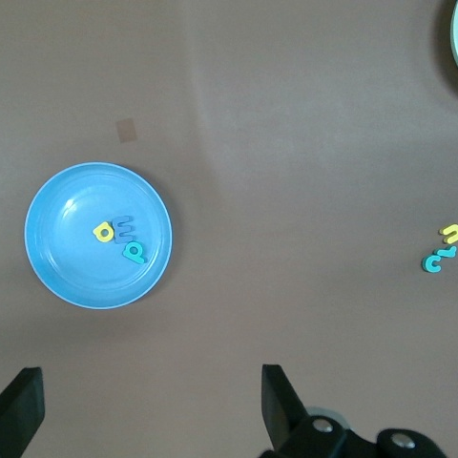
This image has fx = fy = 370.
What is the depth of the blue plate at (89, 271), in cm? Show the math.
Actual span ≈ 19.9 cm
Edges: (98, 162), (98, 308)
Span in pixels = 308 − 162 = 146 px
Distance from the camera = focal length × actual span ÷ span in pixels = 370 × 19.9 ÷ 146 = 50.4 cm
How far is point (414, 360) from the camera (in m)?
0.540
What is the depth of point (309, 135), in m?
0.500
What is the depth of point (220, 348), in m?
0.539
